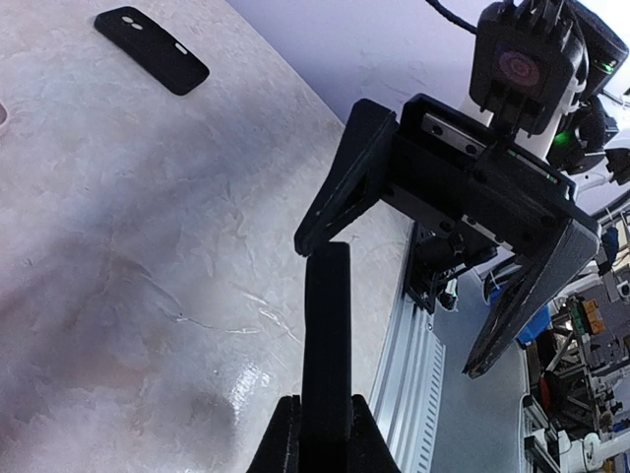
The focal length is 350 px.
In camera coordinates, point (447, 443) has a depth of thirty-eight centimetres.
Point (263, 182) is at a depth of thirty-seven centimetres.
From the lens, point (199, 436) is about twenty centimetres away.
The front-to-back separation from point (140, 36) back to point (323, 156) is eighteen centimetres.
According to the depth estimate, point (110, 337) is nineteen centimetres from the camera.
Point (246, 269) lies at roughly thirty centimetres from the camera.
